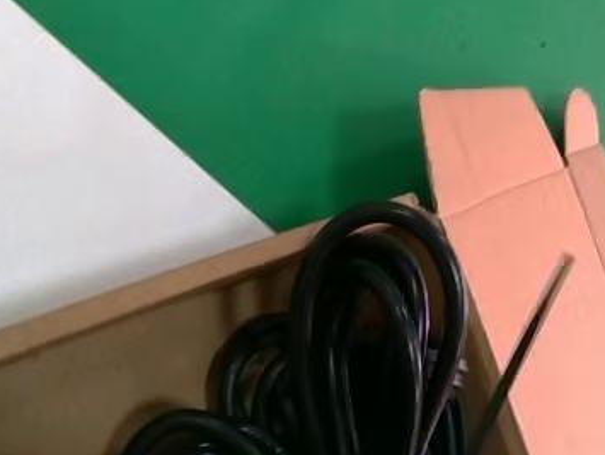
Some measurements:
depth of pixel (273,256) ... 23 centimetres
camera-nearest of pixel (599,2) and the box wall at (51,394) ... the box wall at (51,394)
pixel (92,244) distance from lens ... 23 centimetres
